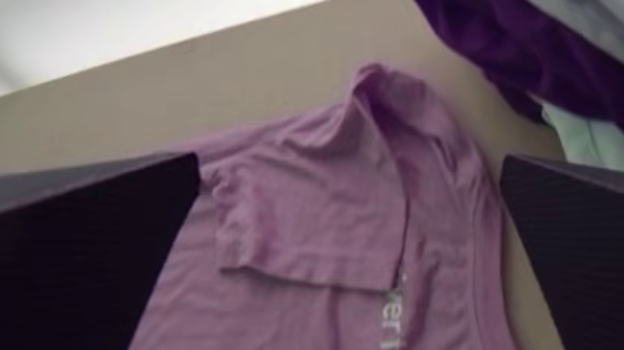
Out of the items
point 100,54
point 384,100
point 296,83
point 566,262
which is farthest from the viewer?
point 100,54

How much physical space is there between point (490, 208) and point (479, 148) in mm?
47

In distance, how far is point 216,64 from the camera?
19.34 inches

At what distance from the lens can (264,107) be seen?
0.442m

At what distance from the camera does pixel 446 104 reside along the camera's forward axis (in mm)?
369

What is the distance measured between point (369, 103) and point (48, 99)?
1.523ft

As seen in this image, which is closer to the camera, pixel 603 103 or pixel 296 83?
pixel 603 103

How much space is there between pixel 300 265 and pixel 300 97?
149 mm

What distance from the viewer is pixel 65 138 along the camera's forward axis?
1.812 feet

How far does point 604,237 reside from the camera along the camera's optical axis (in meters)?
0.069

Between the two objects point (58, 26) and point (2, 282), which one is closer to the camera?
point (2, 282)

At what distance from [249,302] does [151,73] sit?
291 millimetres

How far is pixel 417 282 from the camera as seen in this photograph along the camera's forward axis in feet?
1.078

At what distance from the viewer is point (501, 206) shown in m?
0.323

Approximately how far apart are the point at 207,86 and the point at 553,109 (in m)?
0.333

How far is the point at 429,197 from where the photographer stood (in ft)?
1.141

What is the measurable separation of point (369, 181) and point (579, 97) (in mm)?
178

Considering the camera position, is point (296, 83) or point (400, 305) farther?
point (296, 83)

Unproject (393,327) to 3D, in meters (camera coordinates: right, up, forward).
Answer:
(0.052, -0.105, 0.324)

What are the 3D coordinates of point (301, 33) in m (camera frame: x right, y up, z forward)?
(-0.010, 0.134, 0.460)

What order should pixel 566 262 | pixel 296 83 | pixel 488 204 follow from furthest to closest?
pixel 296 83 > pixel 488 204 > pixel 566 262

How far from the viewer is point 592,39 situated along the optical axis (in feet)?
0.633

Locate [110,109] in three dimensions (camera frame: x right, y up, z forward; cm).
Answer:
(-23.0, 6.5, 53.5)
